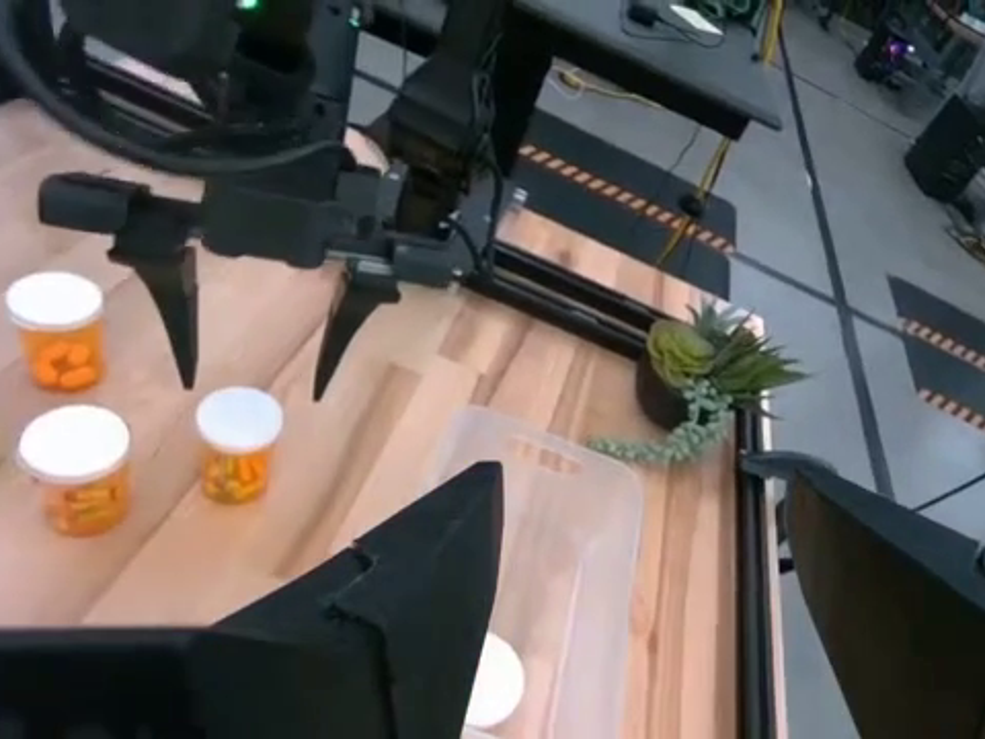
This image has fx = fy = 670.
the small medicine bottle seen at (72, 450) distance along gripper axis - 0.21 meters
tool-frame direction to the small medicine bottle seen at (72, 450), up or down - Down
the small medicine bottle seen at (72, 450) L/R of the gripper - Left
